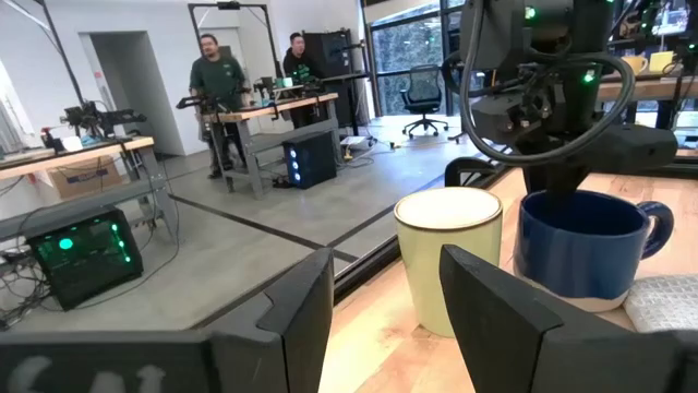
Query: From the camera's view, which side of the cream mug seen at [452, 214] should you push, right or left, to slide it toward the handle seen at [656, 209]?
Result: left
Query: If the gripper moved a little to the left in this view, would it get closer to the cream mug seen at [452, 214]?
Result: no
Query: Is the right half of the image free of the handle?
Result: no
